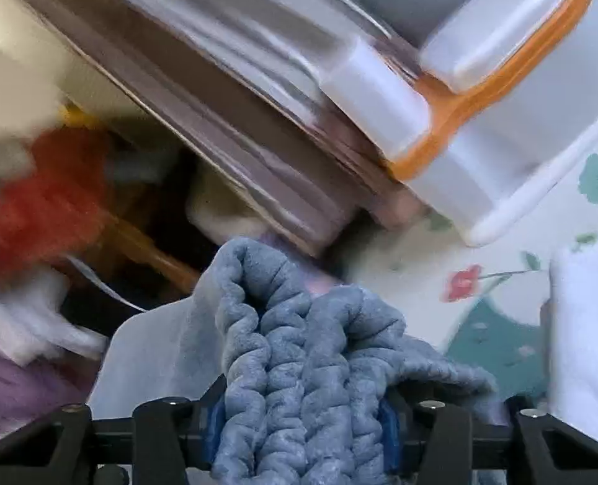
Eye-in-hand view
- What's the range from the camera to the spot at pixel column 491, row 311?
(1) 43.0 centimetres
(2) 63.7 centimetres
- (1)
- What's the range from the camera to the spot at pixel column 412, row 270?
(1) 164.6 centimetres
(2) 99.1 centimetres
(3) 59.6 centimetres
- (3)
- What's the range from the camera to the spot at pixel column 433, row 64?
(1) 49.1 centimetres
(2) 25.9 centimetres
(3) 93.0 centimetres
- (1)
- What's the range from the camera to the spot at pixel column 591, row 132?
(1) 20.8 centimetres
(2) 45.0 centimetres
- (2)
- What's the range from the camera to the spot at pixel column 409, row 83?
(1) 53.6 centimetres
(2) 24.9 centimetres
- (1)
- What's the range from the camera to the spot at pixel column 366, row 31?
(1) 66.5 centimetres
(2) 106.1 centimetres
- (1)
